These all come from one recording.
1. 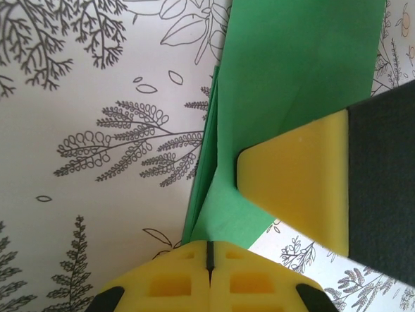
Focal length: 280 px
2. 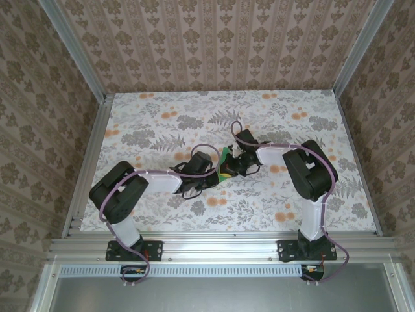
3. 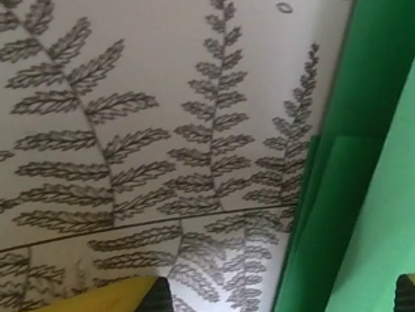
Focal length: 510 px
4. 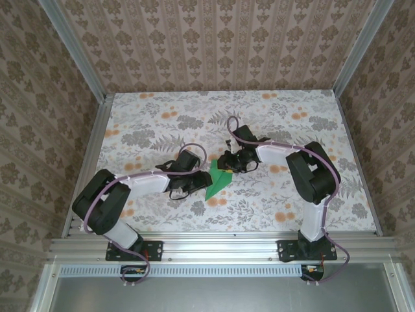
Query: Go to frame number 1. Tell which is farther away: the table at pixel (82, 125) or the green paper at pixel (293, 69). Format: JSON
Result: {"estimate": "green paper"}
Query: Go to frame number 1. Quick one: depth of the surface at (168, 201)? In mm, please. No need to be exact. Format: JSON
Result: {"estimate_mm": 87}
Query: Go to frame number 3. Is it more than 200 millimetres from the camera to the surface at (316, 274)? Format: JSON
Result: {"estimate": false}
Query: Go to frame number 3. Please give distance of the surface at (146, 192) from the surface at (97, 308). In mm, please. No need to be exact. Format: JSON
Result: {"estimate_mm": 20}
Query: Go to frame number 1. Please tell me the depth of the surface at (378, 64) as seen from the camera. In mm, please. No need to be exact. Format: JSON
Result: {"estimate_mm": 150}
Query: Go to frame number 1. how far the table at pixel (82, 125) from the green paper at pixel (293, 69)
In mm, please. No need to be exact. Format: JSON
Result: {"estimate_mm": 83}
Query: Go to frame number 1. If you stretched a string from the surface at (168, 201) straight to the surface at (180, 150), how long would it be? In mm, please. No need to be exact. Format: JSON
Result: {"estimate_mm": 17}
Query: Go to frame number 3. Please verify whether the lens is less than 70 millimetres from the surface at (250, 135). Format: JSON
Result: {"estimate": false}
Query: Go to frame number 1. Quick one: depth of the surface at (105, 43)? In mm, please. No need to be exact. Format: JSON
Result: {"estimate_mm": 72}
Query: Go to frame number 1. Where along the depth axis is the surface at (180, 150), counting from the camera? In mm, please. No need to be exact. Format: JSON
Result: {"estimate_mm": 87}
